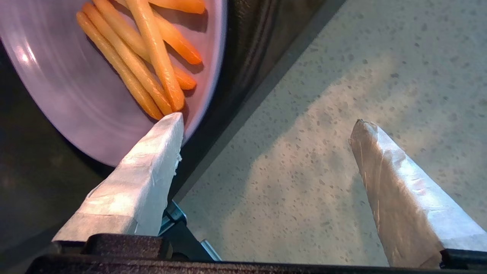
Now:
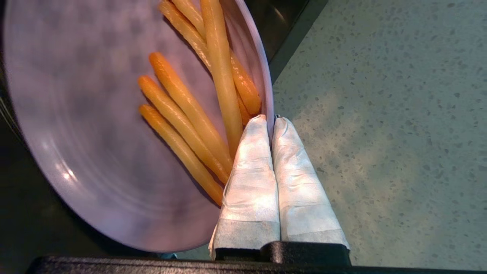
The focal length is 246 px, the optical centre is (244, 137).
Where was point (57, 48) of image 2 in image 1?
out of view
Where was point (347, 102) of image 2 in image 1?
[407, 69]
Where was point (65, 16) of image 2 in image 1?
out of view
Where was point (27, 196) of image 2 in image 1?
[34, 142]
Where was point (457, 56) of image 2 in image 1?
out of view
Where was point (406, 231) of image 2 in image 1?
hidden
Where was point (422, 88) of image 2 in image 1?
out of view
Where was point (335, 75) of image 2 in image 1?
[398, 31]
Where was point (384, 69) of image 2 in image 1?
[472, 26]
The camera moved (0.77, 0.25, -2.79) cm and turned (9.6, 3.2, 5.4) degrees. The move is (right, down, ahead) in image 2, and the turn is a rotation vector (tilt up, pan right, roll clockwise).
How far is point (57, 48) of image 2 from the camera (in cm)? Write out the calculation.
Same point in image 1: out of view, so can't triangulate
Estimated depth ≈ 16.7 cm
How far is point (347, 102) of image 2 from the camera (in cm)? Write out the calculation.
Same point in image 1: (407, 69)
Lens distortion: small
Corrected for the turn = (407, 69) rotated by (-9.6, -3.2, -5.4) degrees = (378, 100)
Parallax in x = 378 − 347 = 31 px
Pixels from centre = 378 − 244 = 134 px
Depth = (focal length × move right − pixels from centre × move ahead) ÷ parallax = (246 × 0.77 − 134 × (-2.79)) ÷ 31 = (189.42 − (-373.86)) ÷ 31 = 563.28 ÷ 31 = 18.2 cm
